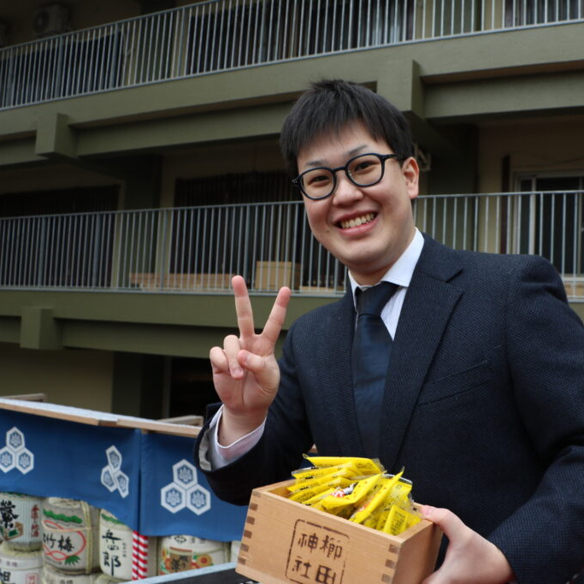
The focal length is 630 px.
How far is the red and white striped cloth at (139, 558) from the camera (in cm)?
393.6
